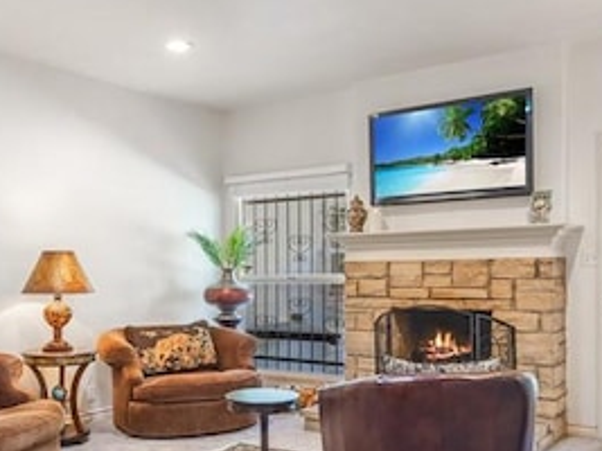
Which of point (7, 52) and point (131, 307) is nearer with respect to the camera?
point (7, 52)

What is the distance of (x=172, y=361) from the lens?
4.90 metres

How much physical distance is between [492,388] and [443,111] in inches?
123

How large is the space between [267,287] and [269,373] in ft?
2.53

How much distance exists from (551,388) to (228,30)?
3017 millimetres

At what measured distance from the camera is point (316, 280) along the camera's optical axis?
6.05 m

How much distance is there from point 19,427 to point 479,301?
303 cm

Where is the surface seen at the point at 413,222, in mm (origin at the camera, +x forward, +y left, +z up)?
(5296, -810, 7)

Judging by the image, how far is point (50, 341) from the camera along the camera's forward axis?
472 centimetres

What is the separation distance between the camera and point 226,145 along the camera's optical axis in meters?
6.54

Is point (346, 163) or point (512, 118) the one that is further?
point (346, 163)

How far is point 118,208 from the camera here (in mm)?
5439

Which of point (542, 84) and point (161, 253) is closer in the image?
point (542, 84)

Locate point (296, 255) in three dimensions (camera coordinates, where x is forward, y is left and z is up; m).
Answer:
(6.23, 0.06, -0.28)

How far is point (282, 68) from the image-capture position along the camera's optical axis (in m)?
5.27

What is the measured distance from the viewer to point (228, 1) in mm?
3924

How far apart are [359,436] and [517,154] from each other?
300 centimetres

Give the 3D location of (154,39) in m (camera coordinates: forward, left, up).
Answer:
(4.50, 0.94, 1.16)

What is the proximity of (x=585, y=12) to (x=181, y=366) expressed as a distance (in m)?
3.36

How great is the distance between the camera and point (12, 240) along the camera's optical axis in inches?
182

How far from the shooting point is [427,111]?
5225 millimetres
